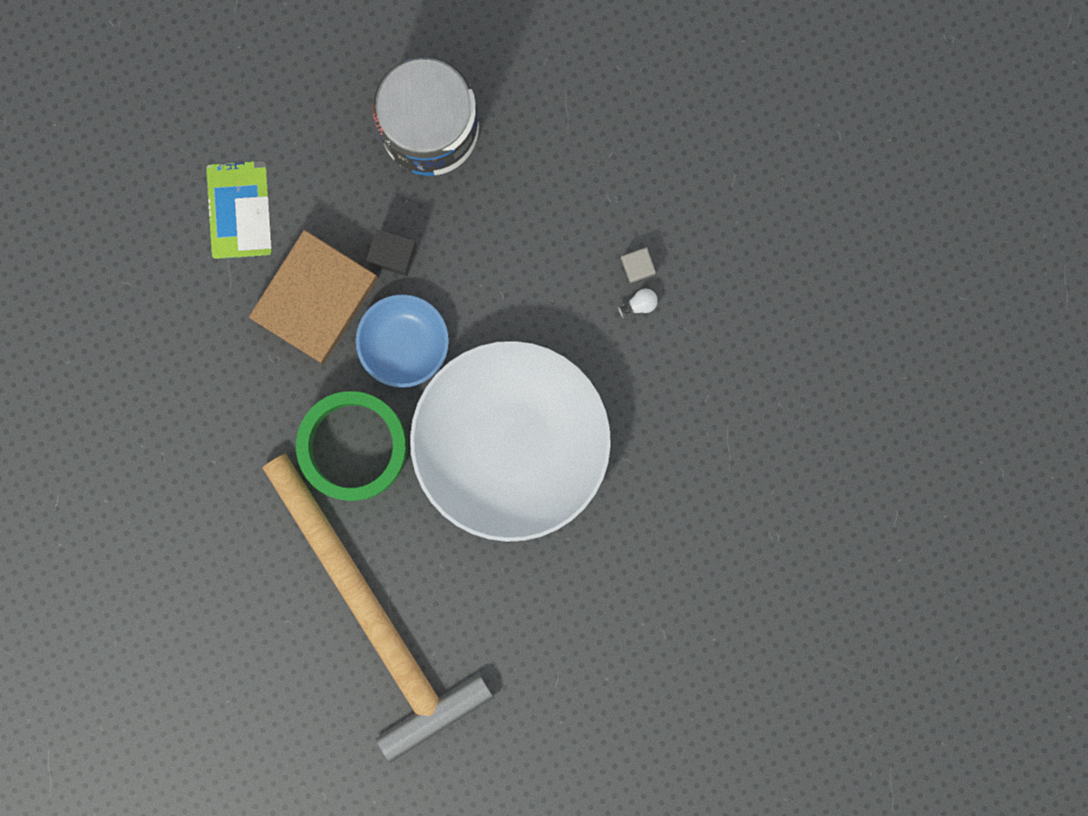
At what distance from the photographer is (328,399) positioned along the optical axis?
8.619 ft

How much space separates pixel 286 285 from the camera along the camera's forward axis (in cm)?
264.1

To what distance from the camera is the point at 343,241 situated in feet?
8.795

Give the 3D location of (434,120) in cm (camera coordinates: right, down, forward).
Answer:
(-9.4, -24.9, 253.5)

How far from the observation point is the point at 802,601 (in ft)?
8.752

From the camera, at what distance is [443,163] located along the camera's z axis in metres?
2.612

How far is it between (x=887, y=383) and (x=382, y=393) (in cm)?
46.1

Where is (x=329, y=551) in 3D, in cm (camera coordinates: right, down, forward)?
(-19.3, 13.0, 264.4)

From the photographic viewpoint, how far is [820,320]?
8.785 ft

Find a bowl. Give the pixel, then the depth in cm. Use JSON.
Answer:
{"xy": [510, 441], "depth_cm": 266.9}

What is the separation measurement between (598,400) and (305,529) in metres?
0.290

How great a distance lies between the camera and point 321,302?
2641mm

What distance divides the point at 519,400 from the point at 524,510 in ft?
0.332

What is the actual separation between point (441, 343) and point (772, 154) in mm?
349

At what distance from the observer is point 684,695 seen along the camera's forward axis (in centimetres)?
266.4
